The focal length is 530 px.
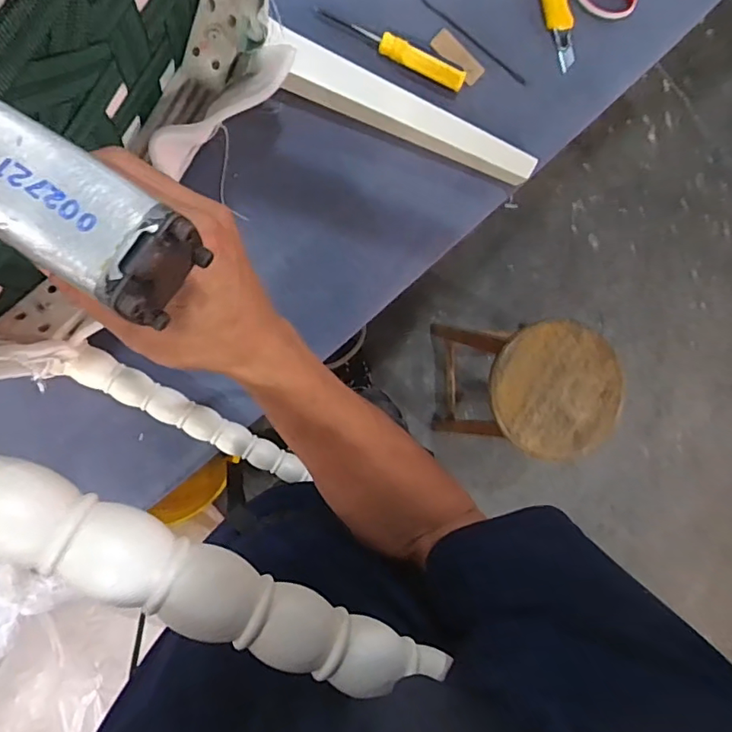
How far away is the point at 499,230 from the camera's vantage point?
4.912 feet

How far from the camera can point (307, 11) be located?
64.3cm

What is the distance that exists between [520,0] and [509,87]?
11.0 centimetres

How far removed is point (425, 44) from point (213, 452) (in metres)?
0.579

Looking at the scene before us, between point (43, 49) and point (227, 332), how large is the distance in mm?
285

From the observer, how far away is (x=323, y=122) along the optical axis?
2.125 feet

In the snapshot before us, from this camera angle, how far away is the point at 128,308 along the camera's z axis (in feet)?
0.590

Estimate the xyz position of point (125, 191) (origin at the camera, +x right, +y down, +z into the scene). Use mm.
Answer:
(-84, -61, 183)

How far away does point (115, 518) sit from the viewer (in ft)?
0.720

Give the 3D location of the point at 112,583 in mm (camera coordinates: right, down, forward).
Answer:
(-102, 88, 212)

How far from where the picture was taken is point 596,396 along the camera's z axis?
1.007m

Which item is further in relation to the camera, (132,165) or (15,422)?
(15,422)

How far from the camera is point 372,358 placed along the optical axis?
1461mm

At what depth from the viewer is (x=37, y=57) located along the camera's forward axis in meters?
0.371

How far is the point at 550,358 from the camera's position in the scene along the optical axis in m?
0.997

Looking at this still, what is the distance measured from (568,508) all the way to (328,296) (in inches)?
42.31

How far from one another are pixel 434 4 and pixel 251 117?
279mm

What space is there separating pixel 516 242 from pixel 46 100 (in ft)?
4.217

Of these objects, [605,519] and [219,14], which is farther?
[605,519]

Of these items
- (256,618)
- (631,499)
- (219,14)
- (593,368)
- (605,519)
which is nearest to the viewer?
(256,618)

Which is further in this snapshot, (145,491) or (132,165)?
(145,491)

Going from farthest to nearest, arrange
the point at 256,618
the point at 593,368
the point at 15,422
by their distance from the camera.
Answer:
the point at 593,368
the point at 15,422
the point at 256,618

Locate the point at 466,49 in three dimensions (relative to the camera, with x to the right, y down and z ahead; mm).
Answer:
(132, -415, 689)
